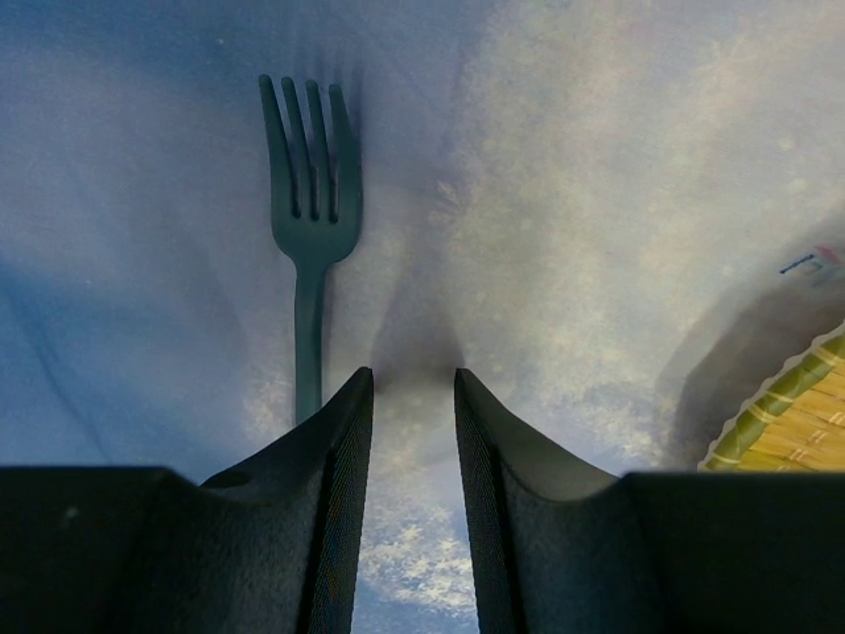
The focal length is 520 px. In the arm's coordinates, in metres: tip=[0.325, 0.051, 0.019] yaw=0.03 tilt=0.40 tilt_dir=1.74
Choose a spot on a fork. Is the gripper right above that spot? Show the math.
Fork: pixel (314, 208)
Going straight down, the gripper lands at: (412, 377)
Offset right in the picture ~ -0.026 m
Offset up in the picture ~ 0.050 m
Picture right, in the arm's axes = (cos(yaw), sin(yaw)) = (cos(0.03), sin(0.03)) = (1.000, 0.030)
Picture up, in the arm's axes = (-sin(yaw), cos(yaw)) = (-0.030, 1.000)
Move = offset right * picture right + offset up * picture up = -0.026 * (1.000, 0.030) + 0.050 * (-0.030, 1.000) = (-0.028, 0.049) m
New position = tip + move = (0.325, 0.051) + (-0.028, 0.049) = (0.297, 0.100) m
Length of the move = sqrt((-0.028)**2 + 0.049**2) = 0.056 m
Lined up (within 0.02 m)? 0.056 >= 0.02, so no
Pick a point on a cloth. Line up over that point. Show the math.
Cloth: pixel (605, 188)
Going straight down, the gripper lands at: (412, 377)
Offset right in the picture ~ 0.045 m
Offset up in the picture ~ 0.058 m
Picture right, in the arm's axes = (cos(yaw), sin(yaw)) = (cos(0.03), sin(0.03)) = (1.000, 0.030)
Picture up, in the arm's axes = (-sin(yaw), cos(yaw)) = (-0.030, 1.000)
Move = offset right * picture right + offset up * picture up = 0.045 * (1.000, 0.030) + 0.058 * (-0.030, 1.000) = (0.043, 0.059) m
New position = tip + move = (0.325, 0.051) + (0.043, 0.059) = (0.368, 0.110) m
Length of the move = sqrt(0.043**2 + 0.059**2) = 0.073 m
Lined up to begin with (within 0.02 m)? 0.073 >= 0.02, so no
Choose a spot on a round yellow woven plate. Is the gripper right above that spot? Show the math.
Round yellow woven plate: pixel (790, 428)
Going straight down, the gripper lands at: (412, 377)
Offset right in the picture ~ 0.104 m
Offset up in the picture ~ -0.005 m
Picture right, in the arm's axes = (cos(yaw), sin(yaw)) = (cos(0.03), sin(0.03)) = (1.000, 0.030)
Picture up, in the arm's axes = (-sin(yaw), cos(yaw)) = (-0.030, 1.000)
Move = offset right * picture right + offset up * picture up = 0.104 * (1.000, 0.030) + (-0.005) * (-0.030, 1.000) = (0.104, -0.002) m
New position = tip + move = (0.325, 0.051) + (0.104, -0.002) = (0.429, 0.049) m
Length of the move = sqrt(0.104**2 + (-0.002)**2) = 0.104 m
Lined up (within 0.02 m)? 0.104 >= 0.02, so no
